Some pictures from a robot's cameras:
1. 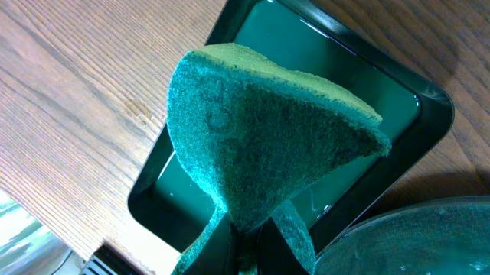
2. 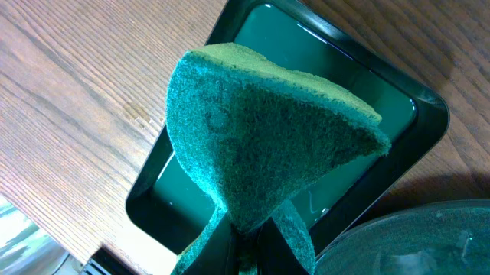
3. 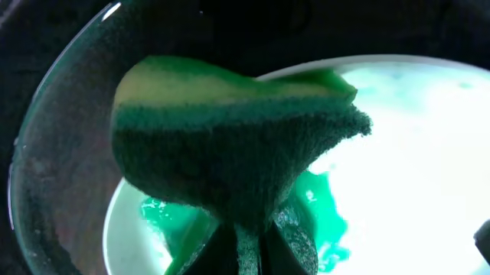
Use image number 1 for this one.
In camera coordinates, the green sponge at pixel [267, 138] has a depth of 7 cm.
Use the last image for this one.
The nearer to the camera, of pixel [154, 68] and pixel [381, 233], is pixel [154, 68].
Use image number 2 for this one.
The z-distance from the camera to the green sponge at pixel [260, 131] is 7 cm.
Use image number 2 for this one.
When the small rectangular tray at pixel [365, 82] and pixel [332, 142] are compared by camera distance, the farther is the small rectangular tray at pixel [365, 82].
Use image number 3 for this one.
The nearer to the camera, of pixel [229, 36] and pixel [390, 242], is pixel [229, 36].
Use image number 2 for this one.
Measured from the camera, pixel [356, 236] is 24 cm away.
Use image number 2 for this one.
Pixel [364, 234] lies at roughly 24 cm from the camera.
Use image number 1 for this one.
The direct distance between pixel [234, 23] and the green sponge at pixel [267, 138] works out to 18 cm.
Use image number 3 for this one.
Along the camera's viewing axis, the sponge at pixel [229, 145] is 8 cm out.
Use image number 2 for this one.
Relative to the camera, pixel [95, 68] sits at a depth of 28 cm.
